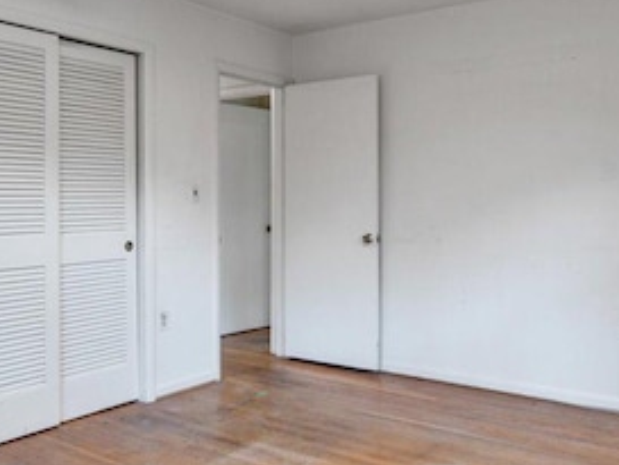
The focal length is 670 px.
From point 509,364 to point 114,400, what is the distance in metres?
2.44

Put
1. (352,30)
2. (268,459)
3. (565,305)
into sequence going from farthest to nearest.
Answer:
(352,30), (565,305), (268,459)

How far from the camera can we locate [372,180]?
15.7 feet

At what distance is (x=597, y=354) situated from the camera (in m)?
4.11

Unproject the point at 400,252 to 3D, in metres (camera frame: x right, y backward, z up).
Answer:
(0.62, -4.81, -0.14)

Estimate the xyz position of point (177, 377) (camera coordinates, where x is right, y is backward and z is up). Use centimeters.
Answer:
(-84, -426, -91)

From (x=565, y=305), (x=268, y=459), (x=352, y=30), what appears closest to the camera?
(x=268, y=459)

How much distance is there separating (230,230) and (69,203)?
2.66 meters

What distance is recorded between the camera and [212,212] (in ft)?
14.6

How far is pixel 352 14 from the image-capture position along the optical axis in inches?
184

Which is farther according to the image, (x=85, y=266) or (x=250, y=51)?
(x=250, y=51)

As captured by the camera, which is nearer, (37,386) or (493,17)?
(37,386)

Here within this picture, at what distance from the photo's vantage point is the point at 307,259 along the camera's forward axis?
510cm

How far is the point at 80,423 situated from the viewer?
11.9ft

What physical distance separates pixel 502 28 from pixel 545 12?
0.27m

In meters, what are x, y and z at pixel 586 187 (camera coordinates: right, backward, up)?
(1.61, -4.11, 0.27)

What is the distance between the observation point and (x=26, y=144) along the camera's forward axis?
3.33 meters

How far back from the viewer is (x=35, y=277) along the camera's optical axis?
3402 millimetres

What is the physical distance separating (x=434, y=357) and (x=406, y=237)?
0.83m

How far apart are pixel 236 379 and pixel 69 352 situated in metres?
1.31

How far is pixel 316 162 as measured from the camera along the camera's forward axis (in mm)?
5023

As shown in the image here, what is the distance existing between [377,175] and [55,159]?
2236 millimetres
